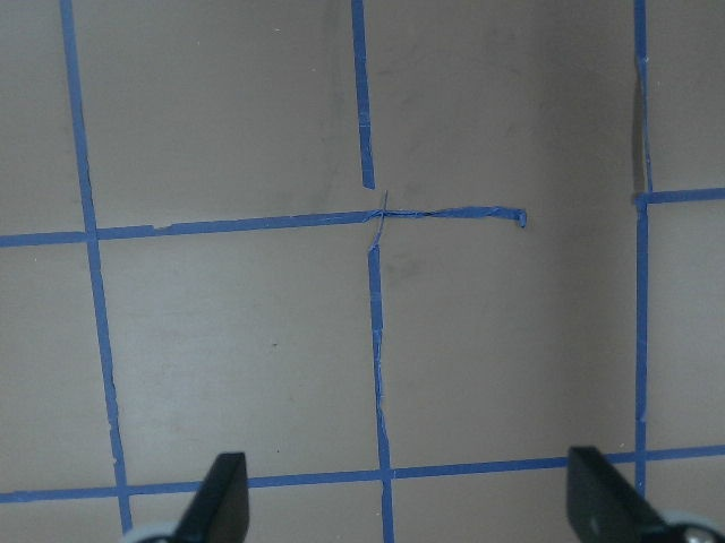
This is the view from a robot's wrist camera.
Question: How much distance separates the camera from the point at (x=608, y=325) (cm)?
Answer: 47.2

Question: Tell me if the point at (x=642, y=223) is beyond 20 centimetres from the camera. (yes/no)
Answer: yes

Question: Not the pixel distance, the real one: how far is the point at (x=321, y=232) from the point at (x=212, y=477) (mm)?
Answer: 341

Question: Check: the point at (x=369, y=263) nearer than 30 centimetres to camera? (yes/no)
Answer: no

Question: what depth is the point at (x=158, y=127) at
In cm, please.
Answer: 44.7

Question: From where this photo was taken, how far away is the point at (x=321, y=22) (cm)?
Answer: 43.8

